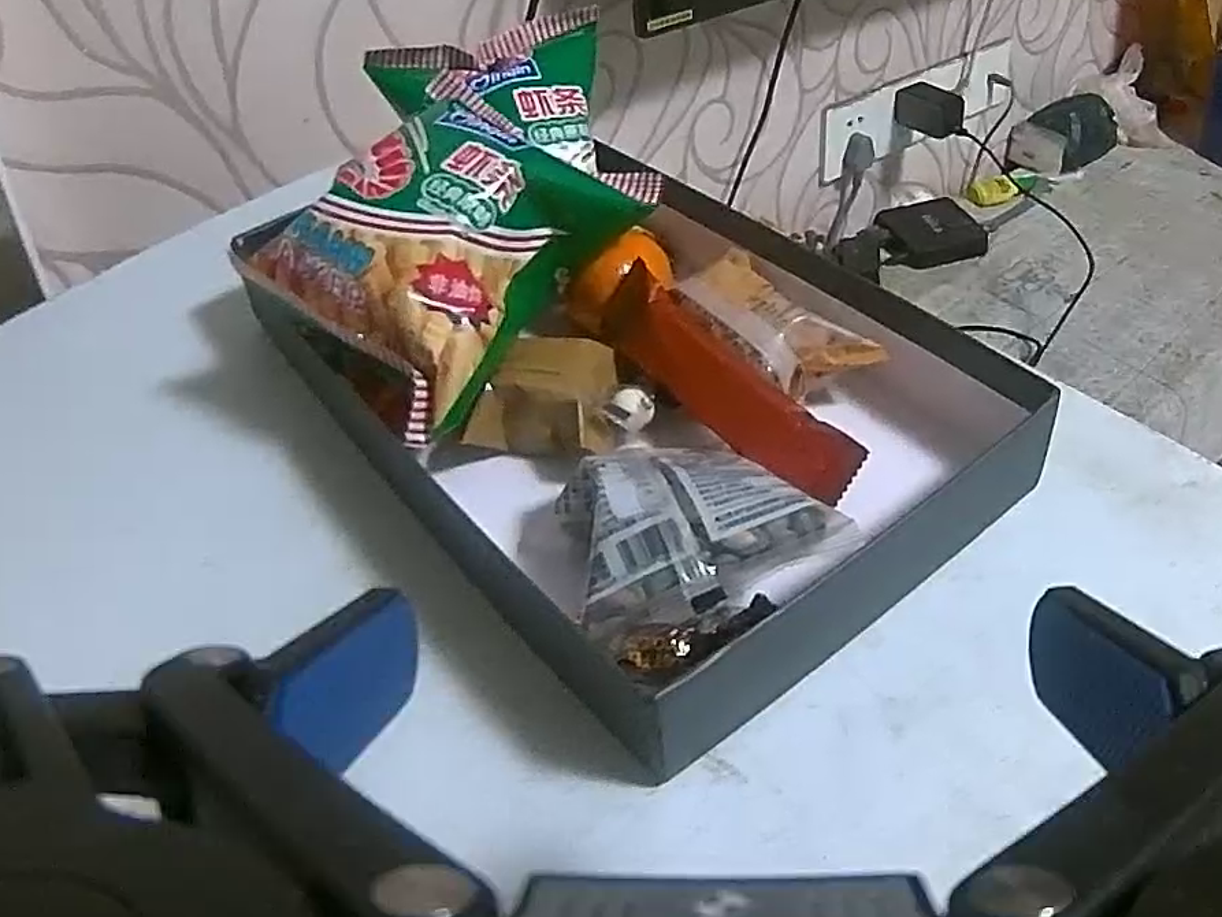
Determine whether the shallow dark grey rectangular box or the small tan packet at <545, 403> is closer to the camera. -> The shallow dark grey rectangular box.
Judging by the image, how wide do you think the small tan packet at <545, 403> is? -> 1.7 inches.
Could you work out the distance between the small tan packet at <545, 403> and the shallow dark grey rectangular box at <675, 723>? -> 5.2 inches.
